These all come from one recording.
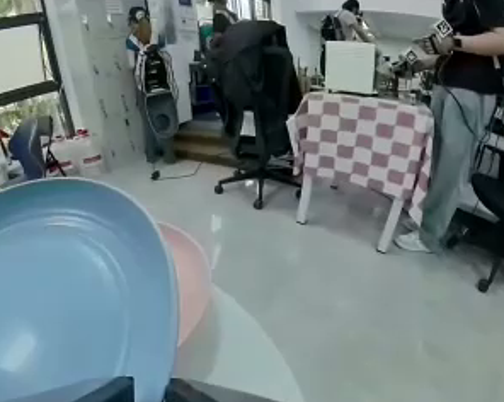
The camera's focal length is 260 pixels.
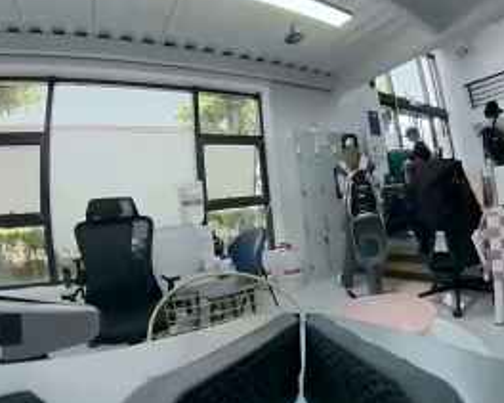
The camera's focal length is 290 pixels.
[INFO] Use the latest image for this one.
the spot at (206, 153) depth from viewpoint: 3.57 m
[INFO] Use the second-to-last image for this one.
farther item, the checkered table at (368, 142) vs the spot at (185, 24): the spot at (185, 24)
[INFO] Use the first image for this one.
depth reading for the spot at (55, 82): 2.36 m
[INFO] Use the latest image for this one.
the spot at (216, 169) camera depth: 3.63 m
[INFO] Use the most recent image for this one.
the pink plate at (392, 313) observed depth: 0.62 m
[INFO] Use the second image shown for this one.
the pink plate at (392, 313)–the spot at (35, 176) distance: 3.39 m
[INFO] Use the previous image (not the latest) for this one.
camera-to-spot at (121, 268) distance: 0.12 m
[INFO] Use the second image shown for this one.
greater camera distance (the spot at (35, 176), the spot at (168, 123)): the spot at (168, 123)
